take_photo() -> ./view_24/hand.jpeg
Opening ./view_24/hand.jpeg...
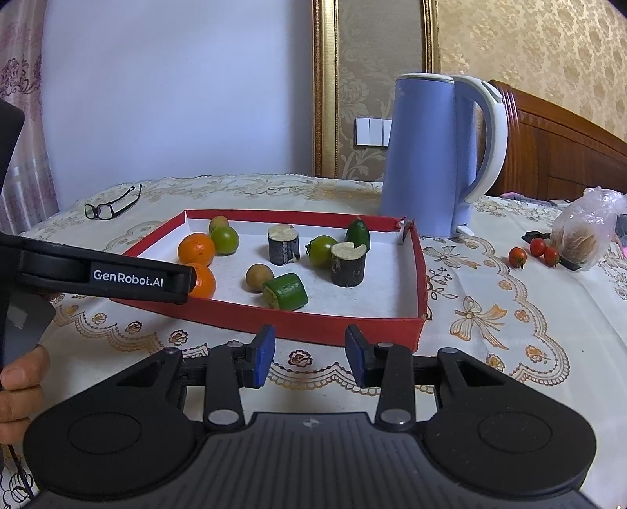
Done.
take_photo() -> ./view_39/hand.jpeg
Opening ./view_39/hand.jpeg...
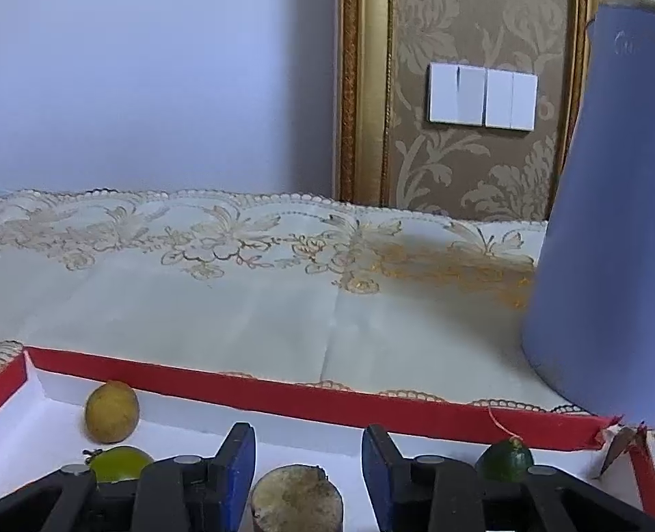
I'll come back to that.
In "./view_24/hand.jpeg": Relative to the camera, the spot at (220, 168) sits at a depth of 39 inches.
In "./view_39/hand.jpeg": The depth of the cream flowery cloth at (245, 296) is 14 inches.
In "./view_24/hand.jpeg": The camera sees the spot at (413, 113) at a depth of 13 inches.
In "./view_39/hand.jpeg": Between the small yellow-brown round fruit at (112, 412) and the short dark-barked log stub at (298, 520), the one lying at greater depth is the small yellow-brown round fruit.
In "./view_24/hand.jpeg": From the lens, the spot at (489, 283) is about 11 inches away.
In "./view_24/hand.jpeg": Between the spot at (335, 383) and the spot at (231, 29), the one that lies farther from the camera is the spot at (231, 29).
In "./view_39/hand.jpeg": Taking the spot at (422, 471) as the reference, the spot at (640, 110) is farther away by 4 inches.
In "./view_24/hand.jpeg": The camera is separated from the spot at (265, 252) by 14 inches.
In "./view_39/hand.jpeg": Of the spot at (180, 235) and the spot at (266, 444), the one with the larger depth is the spot at (180, 235).
